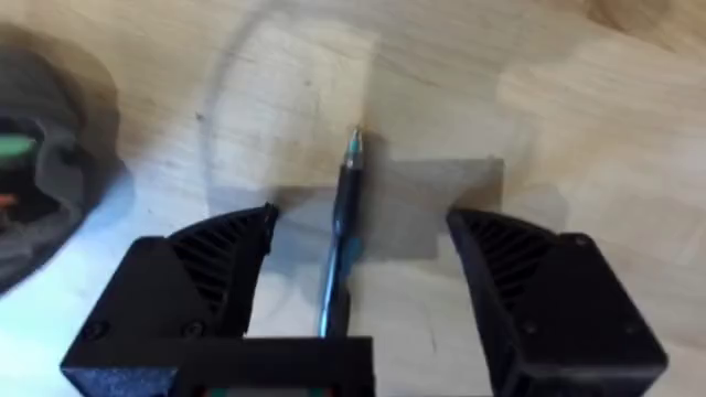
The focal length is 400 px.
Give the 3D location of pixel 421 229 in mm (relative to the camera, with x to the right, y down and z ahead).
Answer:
(35, 20, 219)

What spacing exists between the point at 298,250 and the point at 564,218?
0.145 meters

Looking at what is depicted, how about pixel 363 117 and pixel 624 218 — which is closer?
pixel 363 117

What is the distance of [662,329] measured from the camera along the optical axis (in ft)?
0.793

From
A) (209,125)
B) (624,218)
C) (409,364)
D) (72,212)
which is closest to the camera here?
(72,212)

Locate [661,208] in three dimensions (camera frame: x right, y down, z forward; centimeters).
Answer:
(16.3, 0.9, 21.6)

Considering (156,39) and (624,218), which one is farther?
(624,218)

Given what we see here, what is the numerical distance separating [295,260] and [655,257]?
20.1 centimetres

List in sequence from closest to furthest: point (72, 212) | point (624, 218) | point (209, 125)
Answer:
point (72, 212) < point (209, 125) < point (624, 218)

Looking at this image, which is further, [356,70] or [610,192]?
[610,192]

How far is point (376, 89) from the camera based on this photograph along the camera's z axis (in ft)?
0.635

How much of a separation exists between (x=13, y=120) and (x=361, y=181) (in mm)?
149

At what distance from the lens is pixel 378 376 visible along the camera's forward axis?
0.252 meters

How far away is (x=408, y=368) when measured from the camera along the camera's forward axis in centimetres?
25.1

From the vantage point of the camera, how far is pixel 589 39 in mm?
189

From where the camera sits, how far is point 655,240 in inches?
8.74

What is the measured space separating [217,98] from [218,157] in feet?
0.095

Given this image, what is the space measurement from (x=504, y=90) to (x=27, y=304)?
0.941 ft

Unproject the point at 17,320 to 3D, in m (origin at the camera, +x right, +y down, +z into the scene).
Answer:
(-0.199, 0.075, 0.235)

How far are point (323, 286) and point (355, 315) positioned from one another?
2.7 centimetres

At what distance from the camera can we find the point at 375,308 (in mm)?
235

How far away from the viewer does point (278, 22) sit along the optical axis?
0.598 ft

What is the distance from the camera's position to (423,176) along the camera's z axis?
0.208m
